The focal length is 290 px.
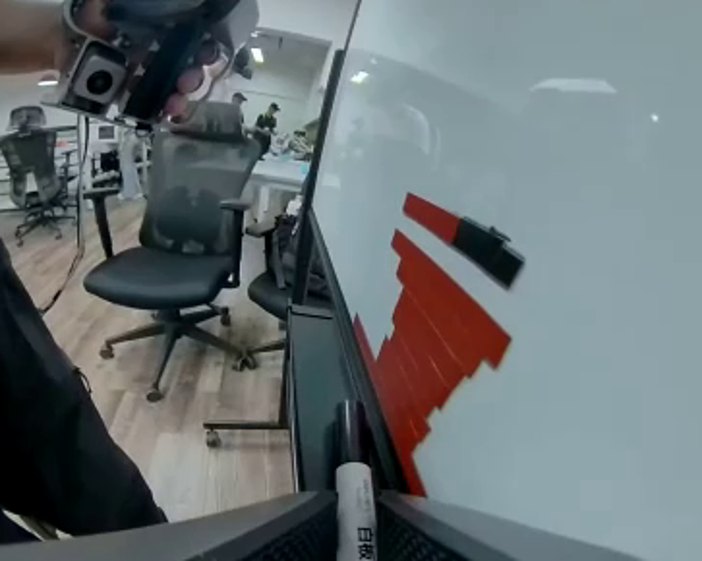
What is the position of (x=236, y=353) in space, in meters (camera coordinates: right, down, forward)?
(-0.512, 0.307, 1.230)

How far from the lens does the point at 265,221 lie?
1.42 m

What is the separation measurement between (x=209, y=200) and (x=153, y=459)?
3.451 feet

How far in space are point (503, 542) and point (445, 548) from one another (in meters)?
0.01

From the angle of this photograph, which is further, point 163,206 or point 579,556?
point 163,206

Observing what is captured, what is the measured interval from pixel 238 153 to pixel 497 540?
4.896 feet

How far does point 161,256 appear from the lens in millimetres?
1112

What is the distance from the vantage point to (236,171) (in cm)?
127.7

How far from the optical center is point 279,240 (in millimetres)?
1382

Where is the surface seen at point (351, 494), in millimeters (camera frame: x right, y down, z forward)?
(-1, 78, 89)

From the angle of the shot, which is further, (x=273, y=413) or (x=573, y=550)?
(x=273, y=413)

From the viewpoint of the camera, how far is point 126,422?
34.21 inches

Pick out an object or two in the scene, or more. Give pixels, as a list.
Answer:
- tray [320,370]

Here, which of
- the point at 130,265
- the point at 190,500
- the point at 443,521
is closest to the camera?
the point at 443,521

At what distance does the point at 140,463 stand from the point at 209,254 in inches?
34.66

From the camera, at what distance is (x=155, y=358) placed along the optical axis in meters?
1.13

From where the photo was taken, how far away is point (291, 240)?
1.37m

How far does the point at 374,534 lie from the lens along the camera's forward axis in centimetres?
7.9
